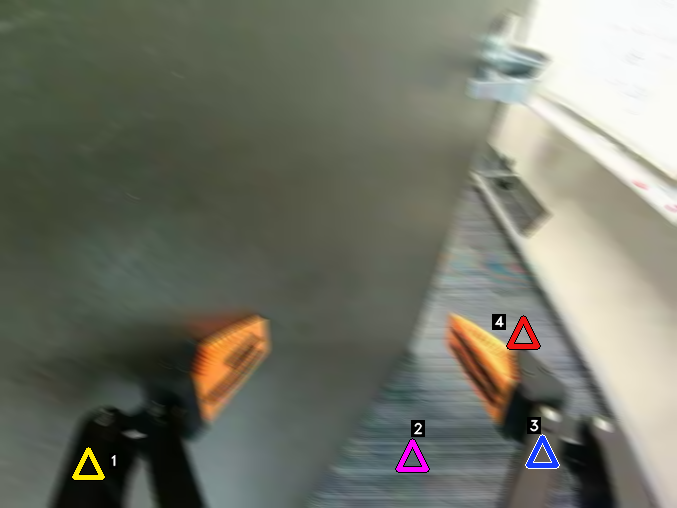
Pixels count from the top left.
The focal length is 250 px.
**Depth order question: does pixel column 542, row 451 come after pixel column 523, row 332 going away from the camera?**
nope

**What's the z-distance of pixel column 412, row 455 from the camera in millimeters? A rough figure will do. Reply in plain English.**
The depth of pixel column 412, row 455 is 863 millimetres.

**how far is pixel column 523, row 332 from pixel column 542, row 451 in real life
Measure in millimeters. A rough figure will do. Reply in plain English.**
The estimated distance from pixel column 523, row 332 to pixel column 542, row 451 is 1279 millimetres.

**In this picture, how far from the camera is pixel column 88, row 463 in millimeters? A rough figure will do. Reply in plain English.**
Pixel column 88, row 463 is at a depth of 83 millimetres.

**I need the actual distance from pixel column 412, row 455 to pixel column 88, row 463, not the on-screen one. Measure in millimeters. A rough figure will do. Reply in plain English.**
The Euclidean distance from pixel column 412, row 455 to pixel column 88, row 463 measures 1028 millimetres.

